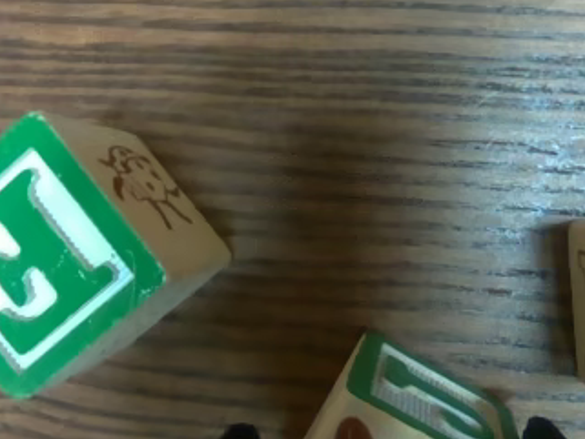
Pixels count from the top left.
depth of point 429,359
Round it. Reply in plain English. The depth is 11 cm.
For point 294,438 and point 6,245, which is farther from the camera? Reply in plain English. My answer is point 294,438.
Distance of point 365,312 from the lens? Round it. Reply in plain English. I'd estimate 11 cm.
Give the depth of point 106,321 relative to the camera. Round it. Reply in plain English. It's 9 cm away.
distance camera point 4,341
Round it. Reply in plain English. Somewhere near 9 cm.
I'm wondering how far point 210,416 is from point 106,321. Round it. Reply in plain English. Close to 4 cm.
